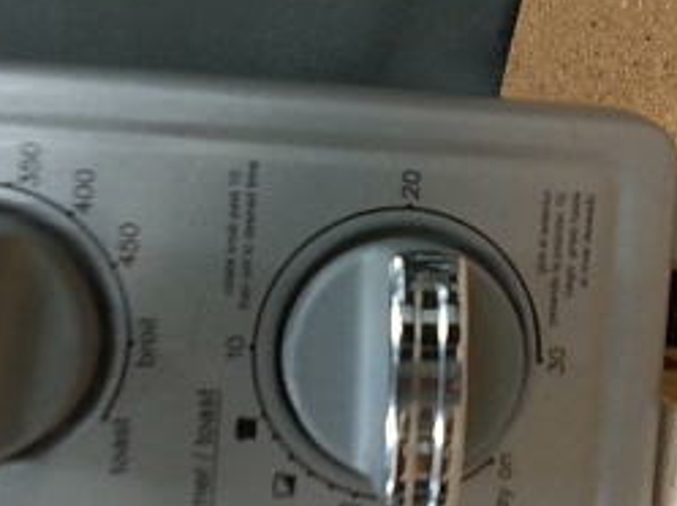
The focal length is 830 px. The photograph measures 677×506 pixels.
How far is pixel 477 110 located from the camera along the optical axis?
0.124 m

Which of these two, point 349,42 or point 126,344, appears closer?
point 126,344

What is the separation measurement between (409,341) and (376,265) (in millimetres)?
14

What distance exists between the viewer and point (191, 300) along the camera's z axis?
0.120 metres

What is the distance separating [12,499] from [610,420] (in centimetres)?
9.0

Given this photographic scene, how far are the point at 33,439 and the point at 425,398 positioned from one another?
5.4 centimetres

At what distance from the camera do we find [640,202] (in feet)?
0.420

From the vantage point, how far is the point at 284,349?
121mm

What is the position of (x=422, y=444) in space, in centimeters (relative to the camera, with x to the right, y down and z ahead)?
(1.1, 2.4, 10.4)

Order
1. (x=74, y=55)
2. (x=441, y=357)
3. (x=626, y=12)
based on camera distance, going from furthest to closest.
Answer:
(x=74, y=55), (x=626, y=12), (x=441, y=357)

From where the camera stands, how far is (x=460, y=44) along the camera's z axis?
1.272 feet

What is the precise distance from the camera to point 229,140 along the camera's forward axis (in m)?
0.120

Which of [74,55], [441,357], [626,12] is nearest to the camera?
[441,357]

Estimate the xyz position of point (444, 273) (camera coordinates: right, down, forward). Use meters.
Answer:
(0.014, 0.003, 0.106)

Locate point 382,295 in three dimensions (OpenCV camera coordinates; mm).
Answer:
(6, 6, 112)

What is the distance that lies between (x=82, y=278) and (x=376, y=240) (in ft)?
0.139

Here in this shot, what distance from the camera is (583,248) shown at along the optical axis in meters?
0.126

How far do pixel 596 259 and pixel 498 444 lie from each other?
0.032 m

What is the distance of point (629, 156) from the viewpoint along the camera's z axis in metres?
0.127

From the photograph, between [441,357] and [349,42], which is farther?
[349,42]

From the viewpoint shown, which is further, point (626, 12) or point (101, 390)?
point (626, 12)

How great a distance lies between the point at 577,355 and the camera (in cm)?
12.7

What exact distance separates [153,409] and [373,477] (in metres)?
0.033
